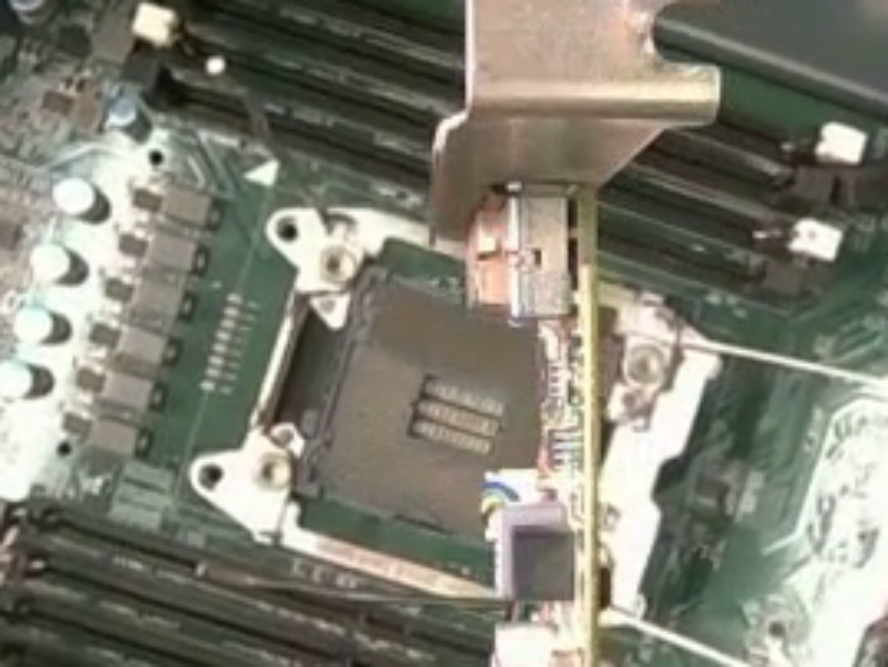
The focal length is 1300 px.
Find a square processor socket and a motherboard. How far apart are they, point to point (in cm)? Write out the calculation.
Square processor socket: pixel (410, 401), depth ≈ 28.1 cm
Motherboard: pixel (127, 533), depth ≈ 27.6 cm
Gap across the image ≈ 6.7 cm
Depth gap = 28.1 - 27.6 = 0.5 cm
Total distance = sqrt(gap across the image^2 + depth gap^2) = sqrt(6.7^2 + 0.5^2) = 6.7 cm
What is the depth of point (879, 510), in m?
0.239
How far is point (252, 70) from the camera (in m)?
0.279
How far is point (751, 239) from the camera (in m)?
0.281
